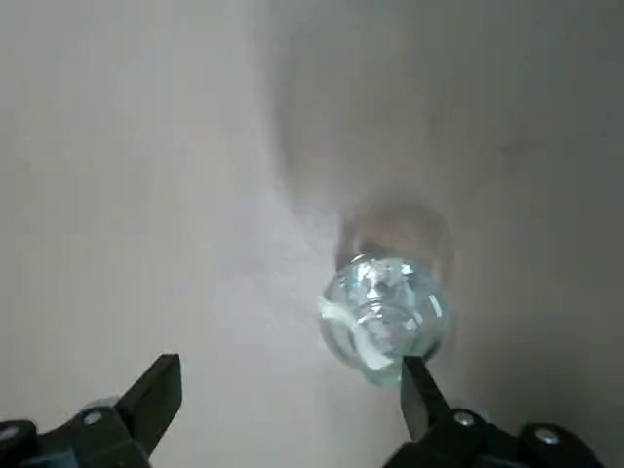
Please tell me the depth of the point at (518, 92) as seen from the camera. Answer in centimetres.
21.7 centimetres
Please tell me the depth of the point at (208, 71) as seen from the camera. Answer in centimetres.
23.9 centimetres
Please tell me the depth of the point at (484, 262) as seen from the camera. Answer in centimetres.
25.4 centimetres
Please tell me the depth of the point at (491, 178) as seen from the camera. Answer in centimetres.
23.5 centimetres
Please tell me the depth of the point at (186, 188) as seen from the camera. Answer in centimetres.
26.7 centimetres
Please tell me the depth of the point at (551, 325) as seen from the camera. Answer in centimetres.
26.2 centimetres
